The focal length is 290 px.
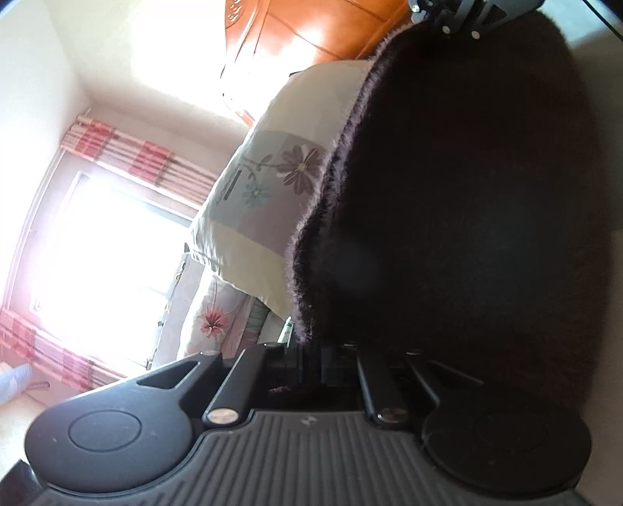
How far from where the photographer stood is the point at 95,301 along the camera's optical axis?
216.4 cm

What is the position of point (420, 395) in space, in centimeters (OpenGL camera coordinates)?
(3.2, -3.8, -7.2)

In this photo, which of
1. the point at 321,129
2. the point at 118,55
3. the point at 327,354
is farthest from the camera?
the point at 118,55

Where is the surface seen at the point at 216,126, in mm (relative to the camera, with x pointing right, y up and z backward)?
(-760, 1110, -2126)

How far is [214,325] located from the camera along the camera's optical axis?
28.49 inches

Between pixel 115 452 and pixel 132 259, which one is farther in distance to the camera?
pixel 132 259

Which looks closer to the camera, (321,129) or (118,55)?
(321,129)

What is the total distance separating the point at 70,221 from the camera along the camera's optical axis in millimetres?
2059

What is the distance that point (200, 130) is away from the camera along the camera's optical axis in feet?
7.286

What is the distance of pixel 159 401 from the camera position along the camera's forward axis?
6.1cm

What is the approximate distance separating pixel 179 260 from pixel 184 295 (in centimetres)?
32.3

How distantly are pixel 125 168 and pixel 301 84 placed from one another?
2287mm

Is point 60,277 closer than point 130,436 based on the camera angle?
No

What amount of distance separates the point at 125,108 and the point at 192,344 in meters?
2.553

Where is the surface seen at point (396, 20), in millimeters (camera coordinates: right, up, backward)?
(262, 719, -608)

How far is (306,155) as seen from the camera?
1.857 ft

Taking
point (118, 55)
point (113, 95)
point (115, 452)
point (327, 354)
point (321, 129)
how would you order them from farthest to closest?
1. point (113, 95)
2. point (118, 55)
3. point (321, 129)
4. point (327, 354)
5. point (115, 452)

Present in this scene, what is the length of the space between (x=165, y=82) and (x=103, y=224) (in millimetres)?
1407

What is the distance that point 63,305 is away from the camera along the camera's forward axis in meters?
2.022

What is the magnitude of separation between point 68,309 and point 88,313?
24.1 centimetres

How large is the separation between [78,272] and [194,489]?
9.809 feet

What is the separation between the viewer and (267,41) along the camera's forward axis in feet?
3.148

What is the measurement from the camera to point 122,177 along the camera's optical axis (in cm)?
222.2
